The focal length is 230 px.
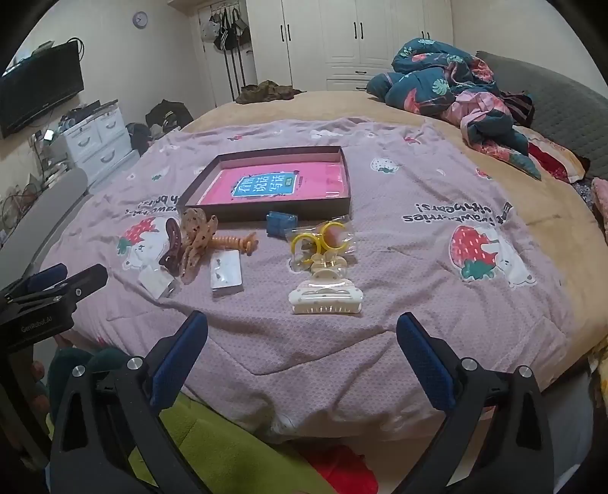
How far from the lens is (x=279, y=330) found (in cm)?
22.2

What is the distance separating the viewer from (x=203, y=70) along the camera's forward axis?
2427mm

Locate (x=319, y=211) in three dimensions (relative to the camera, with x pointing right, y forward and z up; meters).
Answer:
(0.027, 0.354, 0.059)

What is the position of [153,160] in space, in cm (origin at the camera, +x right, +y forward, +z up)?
(-52.4, 65.7, 31.4)

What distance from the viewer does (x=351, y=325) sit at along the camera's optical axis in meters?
0.218

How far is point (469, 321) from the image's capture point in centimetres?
20.6

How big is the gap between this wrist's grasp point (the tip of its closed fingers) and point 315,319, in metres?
0.101

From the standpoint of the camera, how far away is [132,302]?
0.266 m

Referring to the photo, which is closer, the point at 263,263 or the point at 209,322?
the point at 209,322

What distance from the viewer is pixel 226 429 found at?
0.179 metres

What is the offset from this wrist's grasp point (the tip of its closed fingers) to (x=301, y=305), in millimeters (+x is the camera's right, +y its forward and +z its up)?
(-2, 104, -21)

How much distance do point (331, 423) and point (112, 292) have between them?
36.5 cm

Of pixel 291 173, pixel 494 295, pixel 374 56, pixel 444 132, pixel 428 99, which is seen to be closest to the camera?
pixel 494 295

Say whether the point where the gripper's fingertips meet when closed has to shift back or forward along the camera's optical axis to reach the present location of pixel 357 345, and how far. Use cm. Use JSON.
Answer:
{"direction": "forward", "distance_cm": 8.4}

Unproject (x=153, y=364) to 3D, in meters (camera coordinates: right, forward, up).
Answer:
(-0.054, 0.064, -0.041)

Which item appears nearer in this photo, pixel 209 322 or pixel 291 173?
pixel 209 322

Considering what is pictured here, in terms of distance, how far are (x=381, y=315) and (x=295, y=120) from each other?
732mm

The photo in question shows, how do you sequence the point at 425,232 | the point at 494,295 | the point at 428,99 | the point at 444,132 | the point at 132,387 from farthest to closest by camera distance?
1. the point at 428,99
2. the point at 444,132
3. the point at 425,232
4. the point at 494,295
5. the point at 132,387

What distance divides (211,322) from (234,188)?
30.2 cm

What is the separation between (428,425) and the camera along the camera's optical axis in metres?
0.170

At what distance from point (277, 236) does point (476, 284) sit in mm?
291

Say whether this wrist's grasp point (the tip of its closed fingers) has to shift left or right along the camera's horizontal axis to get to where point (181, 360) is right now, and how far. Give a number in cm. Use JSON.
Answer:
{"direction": "left", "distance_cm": 5.0}

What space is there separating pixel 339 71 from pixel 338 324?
2.780 meters

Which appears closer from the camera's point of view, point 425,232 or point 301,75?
point 425,232

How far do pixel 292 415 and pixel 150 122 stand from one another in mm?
2576

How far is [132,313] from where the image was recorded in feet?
0.832

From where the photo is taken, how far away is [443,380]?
2.44 inches
